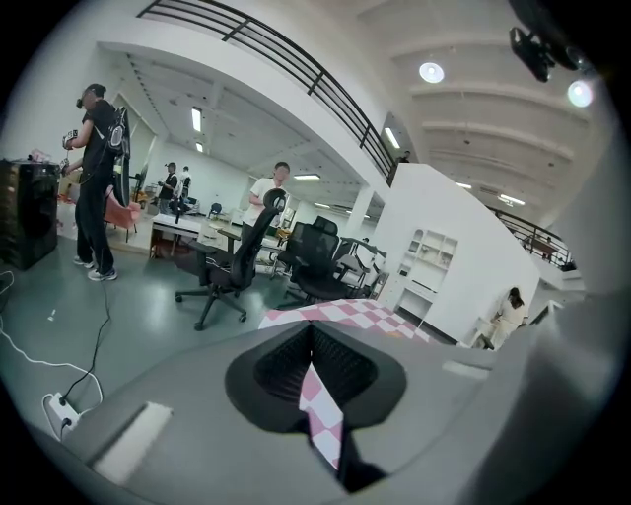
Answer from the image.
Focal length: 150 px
Q: Compute the norm of the vector from the surface at (251,319) to the surface at (334,135). Give it in feet.
A: 9.4 feet
Q: Tell me the distance from the viewpoint to the surface at (237,294). Give it in feet.
A: 4.8 feet
Q: Report the point-to-point distance between the surface at (237,294) and the surface at (395,237). Give it in feet.
A: 11.4 feet
Q: What depth does the camera see the surface at (334,135) at in feet?
A: 6.9 feet
